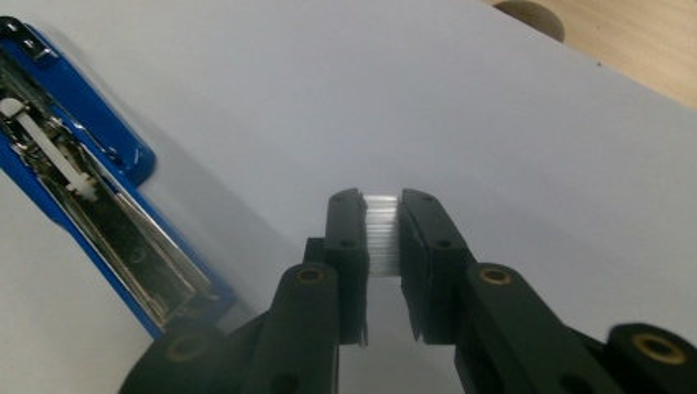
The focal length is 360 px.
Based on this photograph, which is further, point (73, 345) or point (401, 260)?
point (73, 345)

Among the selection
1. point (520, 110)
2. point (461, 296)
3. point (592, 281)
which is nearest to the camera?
point (461, 296)

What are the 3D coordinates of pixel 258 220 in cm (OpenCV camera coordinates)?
(-3.9, 1.1, 15.6)

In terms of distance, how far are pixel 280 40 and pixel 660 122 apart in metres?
0.189

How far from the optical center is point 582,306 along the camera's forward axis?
136mm

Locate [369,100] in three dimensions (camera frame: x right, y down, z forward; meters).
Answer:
(0.010, -0.047, 0.176)

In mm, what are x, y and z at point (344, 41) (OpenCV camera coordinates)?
(-2, -83, 190)

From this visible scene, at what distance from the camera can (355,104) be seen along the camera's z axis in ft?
0.575

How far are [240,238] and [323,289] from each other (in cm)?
9.7

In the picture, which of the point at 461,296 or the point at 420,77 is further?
the point at 420,77

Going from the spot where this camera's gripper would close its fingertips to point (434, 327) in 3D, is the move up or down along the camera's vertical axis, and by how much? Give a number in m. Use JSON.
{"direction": "down", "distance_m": 0.021}

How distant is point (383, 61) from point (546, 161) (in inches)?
3.63

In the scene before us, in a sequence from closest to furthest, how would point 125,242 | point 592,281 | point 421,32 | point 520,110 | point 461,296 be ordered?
point 461,296 → point 125,242 → point 592,281 → point 520,110 → point 421,32

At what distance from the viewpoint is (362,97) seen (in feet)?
0.579

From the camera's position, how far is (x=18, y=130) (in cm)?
14.2

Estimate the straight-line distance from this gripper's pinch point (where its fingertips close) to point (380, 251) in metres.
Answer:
0.022

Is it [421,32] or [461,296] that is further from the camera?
[421,32]

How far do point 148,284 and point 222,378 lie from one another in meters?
0.073

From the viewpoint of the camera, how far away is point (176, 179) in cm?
16.5

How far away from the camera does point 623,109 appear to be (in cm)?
16.7

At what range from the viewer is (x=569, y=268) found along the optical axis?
0.462 feet

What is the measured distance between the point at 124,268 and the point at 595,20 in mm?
277

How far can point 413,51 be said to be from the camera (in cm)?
18.6

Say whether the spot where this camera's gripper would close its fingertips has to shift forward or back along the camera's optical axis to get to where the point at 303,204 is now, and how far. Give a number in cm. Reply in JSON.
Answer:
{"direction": "forward", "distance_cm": 4.5}

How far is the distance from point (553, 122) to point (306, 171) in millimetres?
117

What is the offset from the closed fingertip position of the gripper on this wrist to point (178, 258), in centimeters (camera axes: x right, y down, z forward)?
(-6.3, 1.3, 0.1)

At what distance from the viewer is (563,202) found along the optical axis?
151mm
